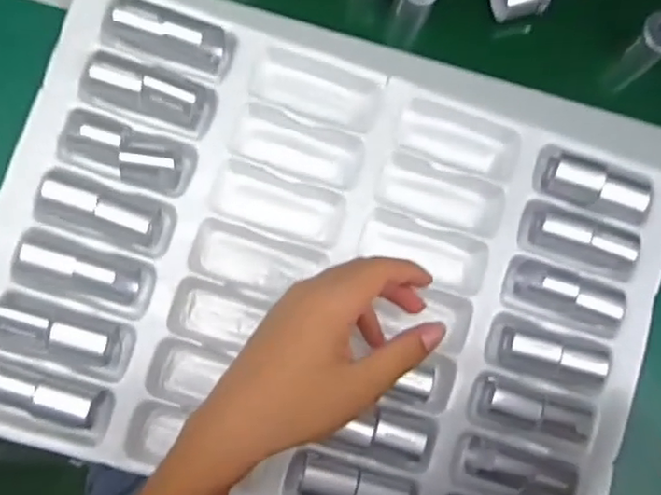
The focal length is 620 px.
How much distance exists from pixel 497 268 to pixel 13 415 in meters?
0.344

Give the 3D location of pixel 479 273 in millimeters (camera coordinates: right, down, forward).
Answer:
(108, 21, 446)

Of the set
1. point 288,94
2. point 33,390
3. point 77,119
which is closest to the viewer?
point 33,390

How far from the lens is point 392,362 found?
0.338 meters

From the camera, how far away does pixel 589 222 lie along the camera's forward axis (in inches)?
17.47

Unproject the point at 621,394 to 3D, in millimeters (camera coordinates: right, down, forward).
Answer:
(208, 107, 431)

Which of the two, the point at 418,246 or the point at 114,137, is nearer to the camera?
the point at 114,137

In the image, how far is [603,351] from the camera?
0.428 metres

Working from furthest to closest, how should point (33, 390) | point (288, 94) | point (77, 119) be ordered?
1. point (288, 94)
2. point (77, 119)
3. point (33, 390)

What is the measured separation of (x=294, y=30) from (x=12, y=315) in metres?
0.281

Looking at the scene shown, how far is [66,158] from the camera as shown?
0.428 m

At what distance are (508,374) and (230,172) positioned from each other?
0.801 feet

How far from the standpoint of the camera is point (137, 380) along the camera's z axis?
0.402 metres

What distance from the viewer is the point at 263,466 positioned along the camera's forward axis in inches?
15.89

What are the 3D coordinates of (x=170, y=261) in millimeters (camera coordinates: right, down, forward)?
(-109, 11, 420)

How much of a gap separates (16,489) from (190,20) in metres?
0.947

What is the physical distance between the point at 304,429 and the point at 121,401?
14.2 centimetres

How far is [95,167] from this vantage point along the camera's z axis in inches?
16.69

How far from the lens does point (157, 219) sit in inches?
17.16

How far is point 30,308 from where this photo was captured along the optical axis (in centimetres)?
39.7

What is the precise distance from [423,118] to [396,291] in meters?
0.177

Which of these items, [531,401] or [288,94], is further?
[288,94]

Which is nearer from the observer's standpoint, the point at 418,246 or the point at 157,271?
the point at 157,271
